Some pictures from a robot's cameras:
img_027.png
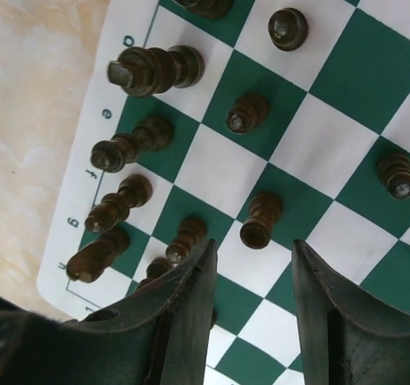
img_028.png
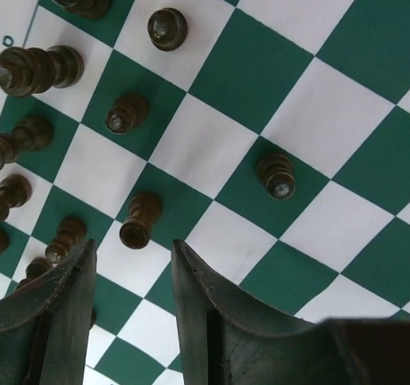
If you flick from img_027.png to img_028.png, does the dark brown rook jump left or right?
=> left
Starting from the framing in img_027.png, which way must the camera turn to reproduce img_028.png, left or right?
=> right
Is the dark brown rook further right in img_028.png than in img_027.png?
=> no
